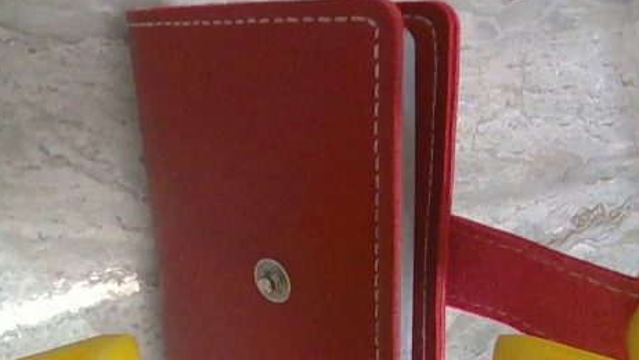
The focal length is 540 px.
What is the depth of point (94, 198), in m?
0.136
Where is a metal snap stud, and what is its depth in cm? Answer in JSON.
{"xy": [271, 279], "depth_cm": 11.3}
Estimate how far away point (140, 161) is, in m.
0.140
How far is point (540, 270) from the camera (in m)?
0.099
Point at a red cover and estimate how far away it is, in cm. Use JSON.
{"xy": [271, 112], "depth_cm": 10.3}
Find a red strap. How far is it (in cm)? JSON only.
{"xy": [509, 279], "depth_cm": 10.3}
